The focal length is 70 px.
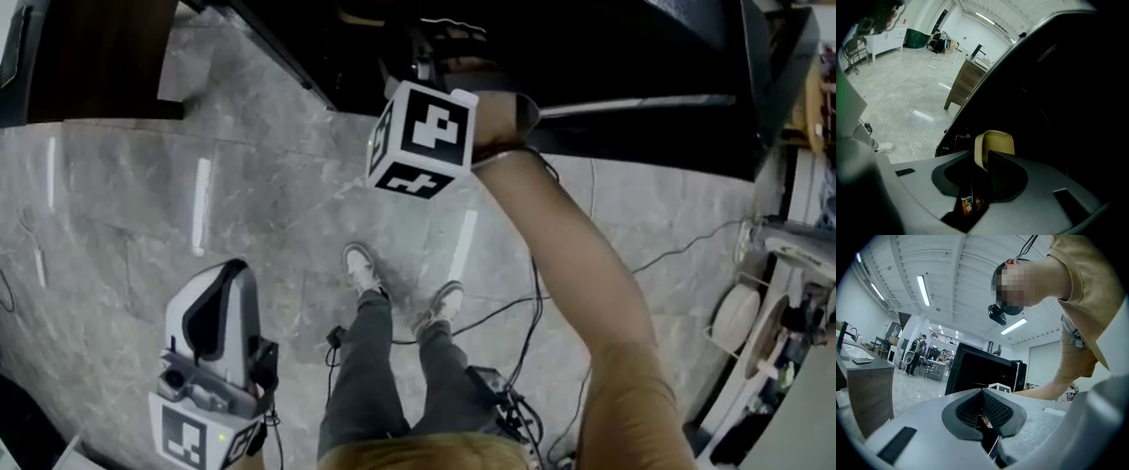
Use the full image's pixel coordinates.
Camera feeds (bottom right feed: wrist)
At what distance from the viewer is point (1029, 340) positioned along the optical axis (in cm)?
324.5

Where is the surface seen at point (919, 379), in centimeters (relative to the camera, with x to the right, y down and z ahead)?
(-225.6, 93.1, 193.4)

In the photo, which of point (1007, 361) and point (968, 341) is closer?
point (1007, 361)

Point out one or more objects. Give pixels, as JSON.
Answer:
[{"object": "fridge", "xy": [978, 372]}]

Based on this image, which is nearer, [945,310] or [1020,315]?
[1020,315]

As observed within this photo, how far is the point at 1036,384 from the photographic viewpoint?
2588 millimetres

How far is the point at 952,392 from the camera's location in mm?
247

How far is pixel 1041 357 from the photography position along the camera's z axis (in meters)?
2.682

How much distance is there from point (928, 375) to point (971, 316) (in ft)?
10.469

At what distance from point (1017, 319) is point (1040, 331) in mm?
1266

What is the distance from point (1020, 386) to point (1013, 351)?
13.772 ft

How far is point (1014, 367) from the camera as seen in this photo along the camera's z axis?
0.417 meters

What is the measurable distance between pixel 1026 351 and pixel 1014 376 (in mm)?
3624

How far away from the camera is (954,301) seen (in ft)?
6.301

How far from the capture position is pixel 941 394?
1664mm

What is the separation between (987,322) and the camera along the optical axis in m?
2.837

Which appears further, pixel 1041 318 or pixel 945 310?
pixel 945 310

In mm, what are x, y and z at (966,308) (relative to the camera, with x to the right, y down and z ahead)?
(-569, -1646, 2252)
